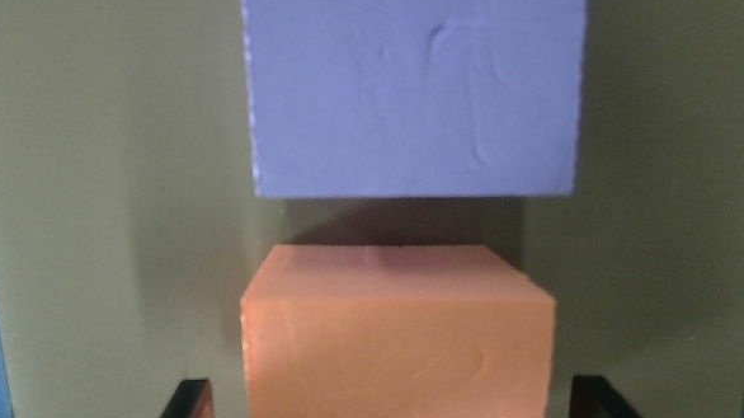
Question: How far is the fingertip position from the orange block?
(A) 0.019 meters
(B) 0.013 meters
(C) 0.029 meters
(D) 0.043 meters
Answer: (D)

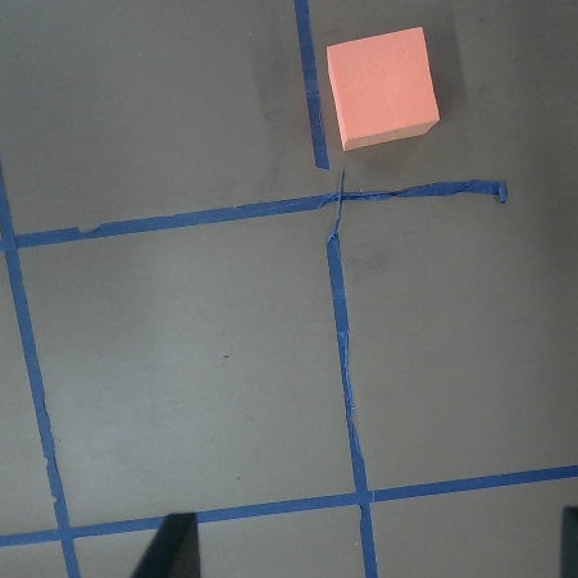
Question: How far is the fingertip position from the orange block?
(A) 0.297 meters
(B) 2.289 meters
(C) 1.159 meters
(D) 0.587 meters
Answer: (A)

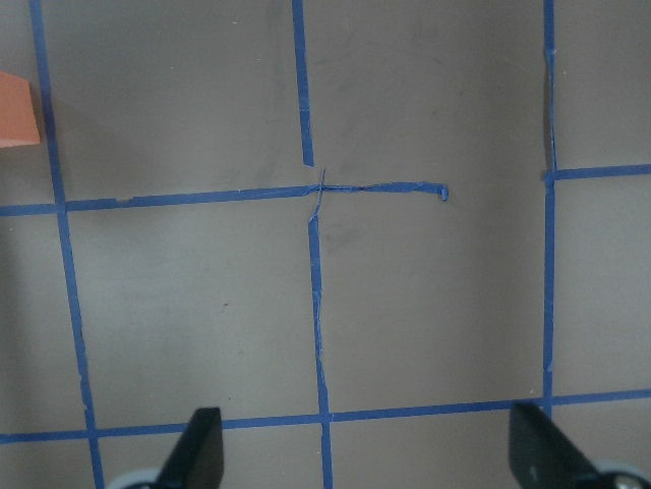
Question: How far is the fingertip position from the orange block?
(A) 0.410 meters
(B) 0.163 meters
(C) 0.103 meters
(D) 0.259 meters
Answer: (A)

